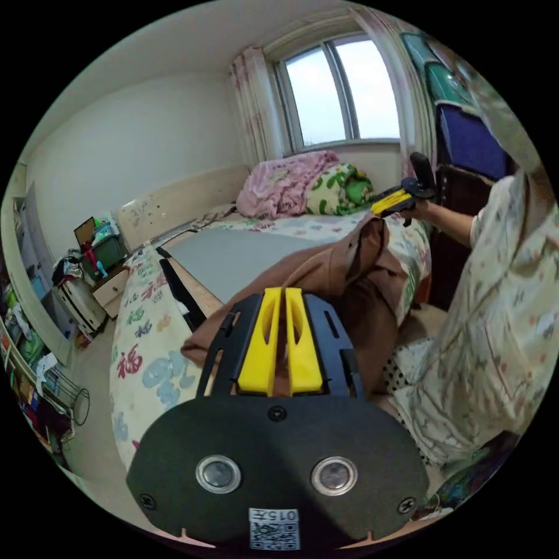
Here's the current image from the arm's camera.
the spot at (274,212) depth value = 139.5 cm.
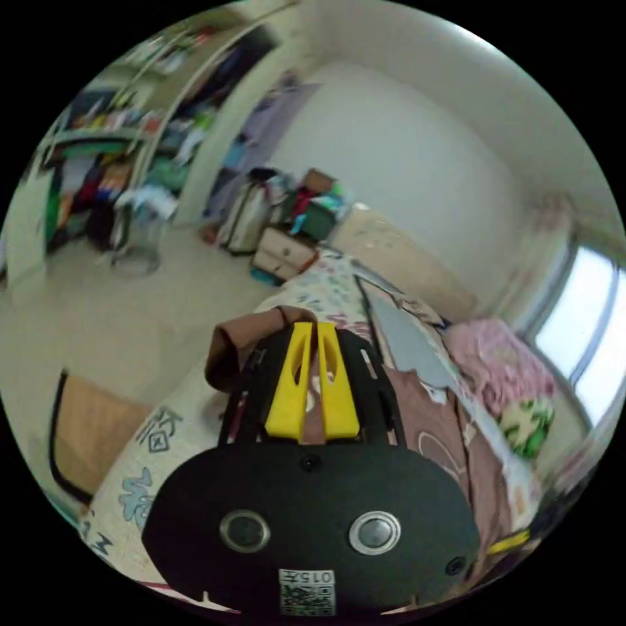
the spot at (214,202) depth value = 235.1 cm.
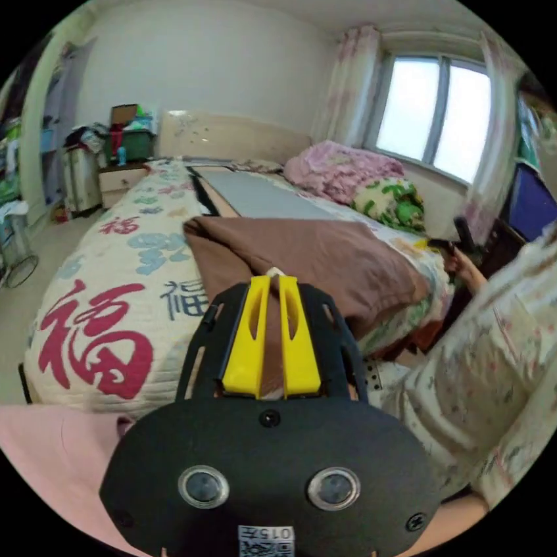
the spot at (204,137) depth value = 210.1 cm.
